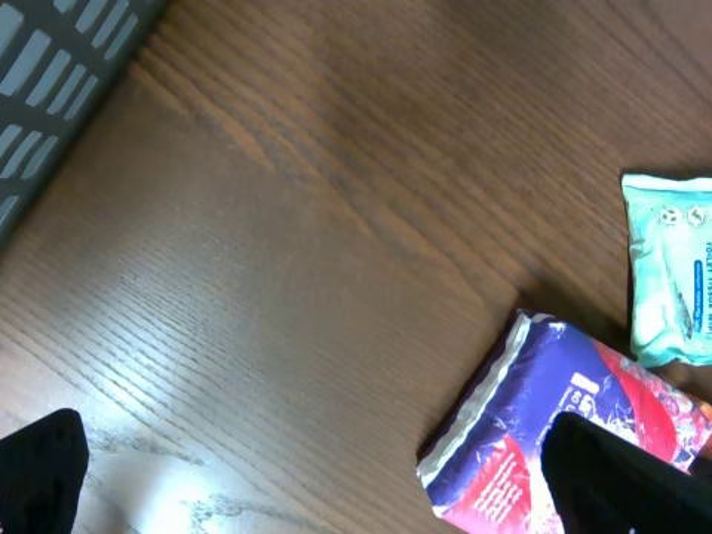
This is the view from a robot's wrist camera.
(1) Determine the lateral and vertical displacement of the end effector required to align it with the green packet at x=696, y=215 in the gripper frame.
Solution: Right by 24.5 cm, down by 3.1 cm.
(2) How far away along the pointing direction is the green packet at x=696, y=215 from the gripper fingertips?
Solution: 21.6 cm.
